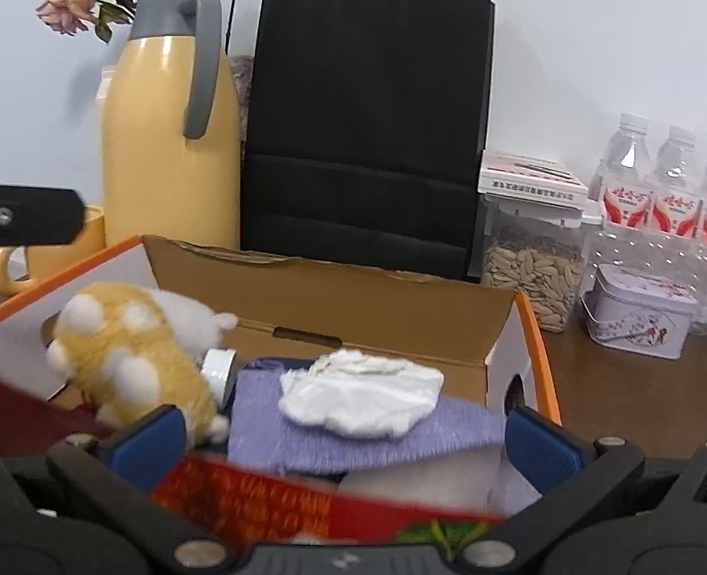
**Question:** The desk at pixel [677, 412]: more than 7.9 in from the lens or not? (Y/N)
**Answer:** Y

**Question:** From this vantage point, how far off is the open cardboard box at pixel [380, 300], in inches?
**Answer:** Around 15.0 in

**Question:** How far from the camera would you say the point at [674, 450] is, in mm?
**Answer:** Around 288 mm

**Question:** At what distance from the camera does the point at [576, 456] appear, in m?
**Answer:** Around 0.095 m

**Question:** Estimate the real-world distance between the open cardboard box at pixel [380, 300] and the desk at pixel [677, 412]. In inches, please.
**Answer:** Around 10.6 in

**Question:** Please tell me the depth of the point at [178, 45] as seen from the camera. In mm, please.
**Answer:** Around 376 mm

